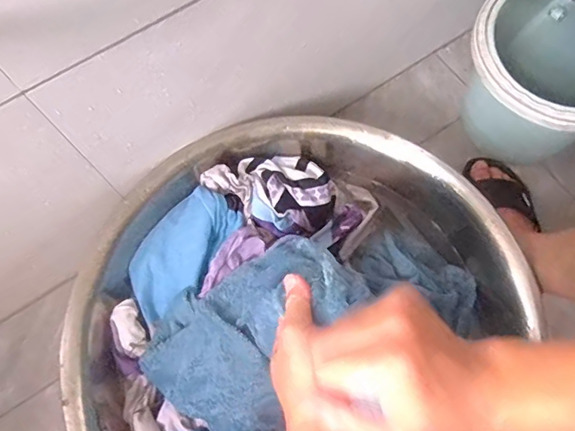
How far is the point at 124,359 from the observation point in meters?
0.617

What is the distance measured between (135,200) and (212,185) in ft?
0.340

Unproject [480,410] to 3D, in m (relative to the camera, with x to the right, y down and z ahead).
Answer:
(0.111, 0.112, 0.270)

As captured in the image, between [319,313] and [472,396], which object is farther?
[319,313]

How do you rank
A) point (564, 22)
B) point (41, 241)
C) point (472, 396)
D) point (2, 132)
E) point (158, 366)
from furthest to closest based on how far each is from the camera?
1. point (564, 22)
2. point (41, 241)
3. point (2, 132)
4. point (158, 366)
5. point (472, 396)

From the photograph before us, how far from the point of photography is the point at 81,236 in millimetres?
752

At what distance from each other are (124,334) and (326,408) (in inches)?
15.98

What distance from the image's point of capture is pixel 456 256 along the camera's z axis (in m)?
0.663

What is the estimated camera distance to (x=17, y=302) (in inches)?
28.77

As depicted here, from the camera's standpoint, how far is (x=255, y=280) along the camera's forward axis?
1.813 feet

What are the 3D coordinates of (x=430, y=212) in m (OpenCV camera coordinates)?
(0.207, -0.005, 0.678)

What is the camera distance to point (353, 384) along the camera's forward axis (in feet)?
0.870

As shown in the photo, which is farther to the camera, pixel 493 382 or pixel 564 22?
pixel 564 22

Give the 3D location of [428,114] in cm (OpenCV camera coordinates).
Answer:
(25.5, -18.2, 84.7)

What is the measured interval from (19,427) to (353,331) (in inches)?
25.11

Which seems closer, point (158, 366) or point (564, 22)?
point (158, 366)

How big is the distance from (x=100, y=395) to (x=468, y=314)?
498mm

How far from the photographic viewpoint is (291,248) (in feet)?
1.708

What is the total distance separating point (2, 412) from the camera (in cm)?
69.4

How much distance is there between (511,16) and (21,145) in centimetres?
91.4

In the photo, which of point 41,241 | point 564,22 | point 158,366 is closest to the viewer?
point 158,366

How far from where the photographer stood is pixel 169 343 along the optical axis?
0.606 meters

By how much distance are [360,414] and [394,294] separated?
0.247 feet
